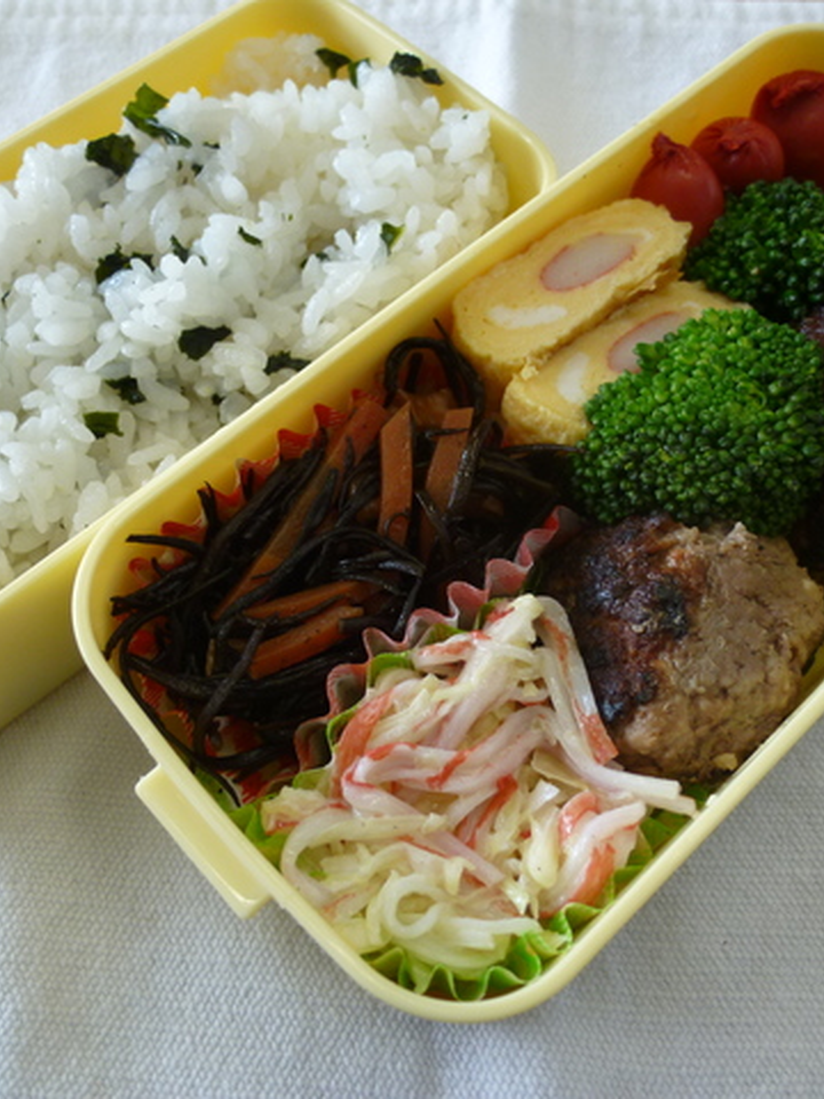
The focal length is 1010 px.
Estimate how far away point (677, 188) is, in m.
0.20
